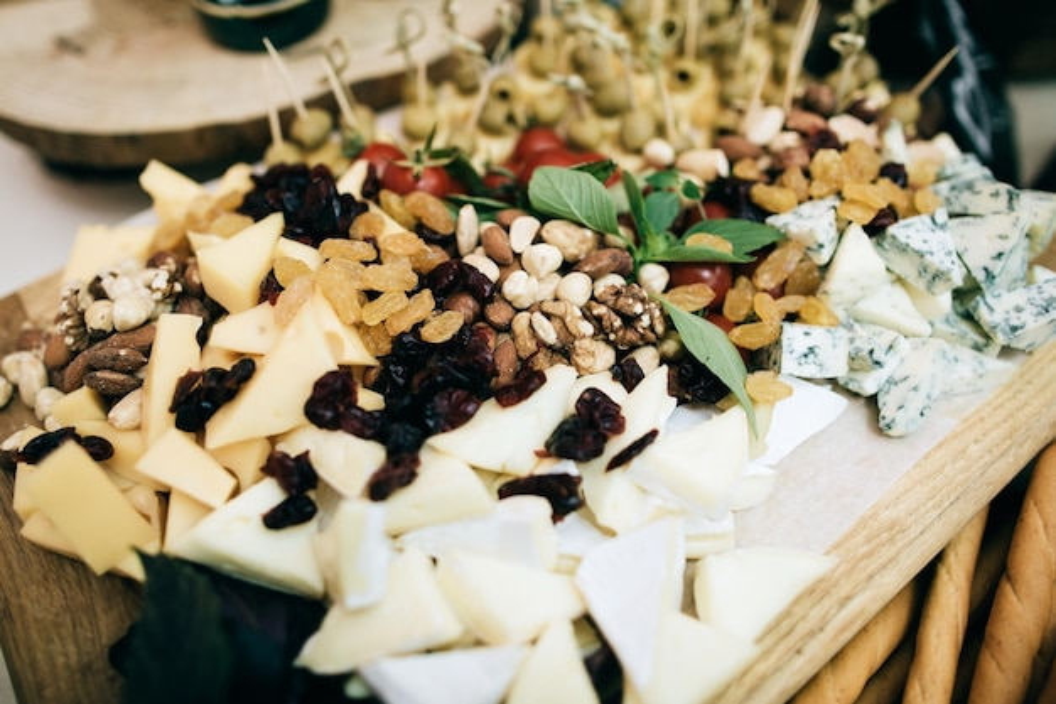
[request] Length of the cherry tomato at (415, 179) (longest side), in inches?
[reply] 1.0in
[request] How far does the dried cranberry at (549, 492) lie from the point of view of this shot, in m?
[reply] 0.268m
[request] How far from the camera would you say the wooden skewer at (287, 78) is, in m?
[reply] 0.363m
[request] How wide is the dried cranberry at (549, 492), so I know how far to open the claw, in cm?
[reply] 1.3cm
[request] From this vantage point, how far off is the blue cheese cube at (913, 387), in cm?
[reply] 30.6cm
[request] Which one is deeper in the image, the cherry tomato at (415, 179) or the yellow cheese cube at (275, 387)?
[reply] the cherry tomato
